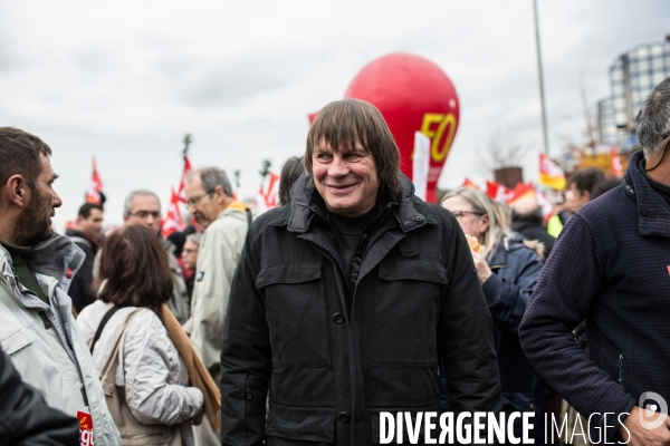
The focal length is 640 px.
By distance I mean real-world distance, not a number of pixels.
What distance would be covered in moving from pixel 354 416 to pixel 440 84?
28.8ft

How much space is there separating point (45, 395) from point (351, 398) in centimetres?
104

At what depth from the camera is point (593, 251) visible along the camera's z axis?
2.49m

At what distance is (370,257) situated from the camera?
240 cm

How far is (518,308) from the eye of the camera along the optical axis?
11.8 feet

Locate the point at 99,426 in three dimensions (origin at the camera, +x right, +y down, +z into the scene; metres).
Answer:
(-0.88, 0.76, 2.41)

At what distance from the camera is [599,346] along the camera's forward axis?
8.32ft

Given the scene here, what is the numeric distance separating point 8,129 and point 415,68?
856 centimetres

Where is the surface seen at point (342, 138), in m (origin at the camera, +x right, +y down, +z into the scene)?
(0.03, -0.32, 2.47)

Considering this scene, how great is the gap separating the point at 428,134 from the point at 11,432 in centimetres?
934

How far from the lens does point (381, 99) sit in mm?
10062

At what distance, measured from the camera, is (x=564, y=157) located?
3572 cm

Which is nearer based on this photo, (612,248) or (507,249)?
(612,248)

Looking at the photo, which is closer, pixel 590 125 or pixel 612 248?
pixel 612 248

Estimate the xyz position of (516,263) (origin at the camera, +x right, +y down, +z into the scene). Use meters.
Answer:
(1.11, 0.25, 3.93)

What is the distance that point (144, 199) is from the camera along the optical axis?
6645mm

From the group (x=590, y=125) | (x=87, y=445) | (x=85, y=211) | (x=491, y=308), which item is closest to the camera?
(x=87, y=445)

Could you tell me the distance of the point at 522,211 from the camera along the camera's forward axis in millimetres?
6266

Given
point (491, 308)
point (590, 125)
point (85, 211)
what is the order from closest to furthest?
point (491, 308), point (85, 211), point (590, 125)

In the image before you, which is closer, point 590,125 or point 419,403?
point 419,403

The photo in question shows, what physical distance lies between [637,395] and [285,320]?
1340 millimetres

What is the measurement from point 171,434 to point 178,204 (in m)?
9.01

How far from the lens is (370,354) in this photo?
2.38 metres
